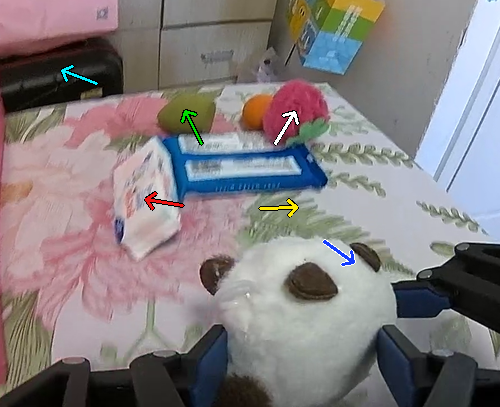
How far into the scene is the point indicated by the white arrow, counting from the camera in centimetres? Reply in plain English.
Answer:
The depth is 33.8 centimeters.
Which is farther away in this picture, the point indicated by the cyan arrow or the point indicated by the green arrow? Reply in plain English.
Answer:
The point indicated by the cyan arrow is the more distant one.
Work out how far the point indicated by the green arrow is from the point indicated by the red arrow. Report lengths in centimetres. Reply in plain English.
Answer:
It comes to 12.5 centimeters.
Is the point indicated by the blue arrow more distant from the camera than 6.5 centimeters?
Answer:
yes
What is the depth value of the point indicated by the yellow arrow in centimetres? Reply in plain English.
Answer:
Roughly 32.6 centimeters from the viewpoint.
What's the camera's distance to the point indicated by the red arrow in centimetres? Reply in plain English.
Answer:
26.6 centimeters from the camera.
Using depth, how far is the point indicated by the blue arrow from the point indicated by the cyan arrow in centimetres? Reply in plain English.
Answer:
Roughly 80.3 centimeters in a straight line.
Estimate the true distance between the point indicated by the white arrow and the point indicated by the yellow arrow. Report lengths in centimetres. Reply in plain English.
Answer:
I'd say 7.9 centimeters.
